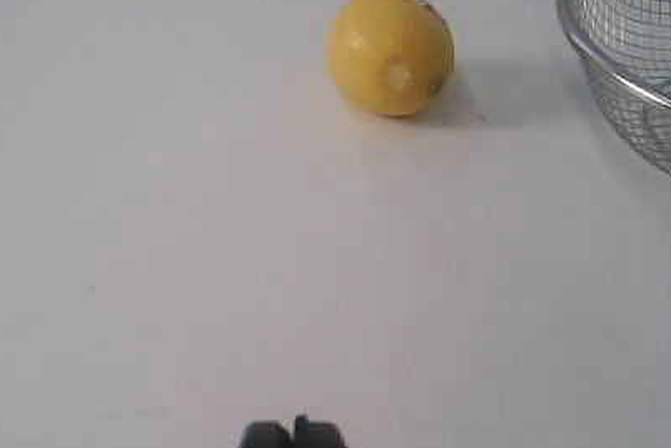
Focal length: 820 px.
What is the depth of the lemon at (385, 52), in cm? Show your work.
Actual span ≈ 5.7 cm
Opposite edges: (327, 52), (453, 52)
Span in pixels = 453 - 327 = 126 px
Distance = focal length * actual span / span in pixels = 820 * 5.7 / 126 = 37.1 cm
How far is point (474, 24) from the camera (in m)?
0.474
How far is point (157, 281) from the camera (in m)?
0.332
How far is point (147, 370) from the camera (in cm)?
29.9
